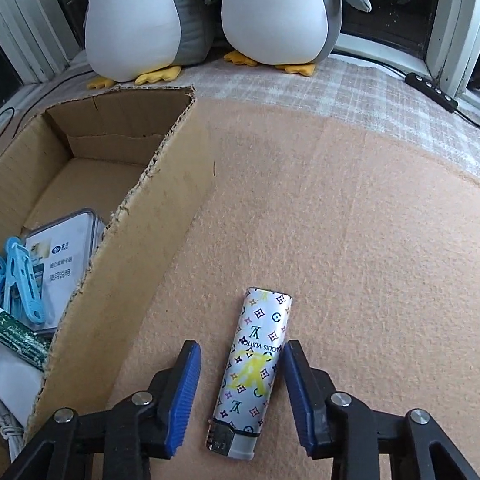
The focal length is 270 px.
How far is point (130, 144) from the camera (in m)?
0.16
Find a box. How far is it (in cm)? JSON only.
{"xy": [134, 233], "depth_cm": 9.6}
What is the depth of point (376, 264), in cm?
13.6
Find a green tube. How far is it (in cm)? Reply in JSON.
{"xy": [17, 333], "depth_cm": 9.6}
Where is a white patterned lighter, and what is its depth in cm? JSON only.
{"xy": [253, 373], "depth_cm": 11.4}
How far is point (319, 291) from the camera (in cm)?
13.5
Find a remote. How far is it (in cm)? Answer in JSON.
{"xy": [431, 85], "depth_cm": 18.9}
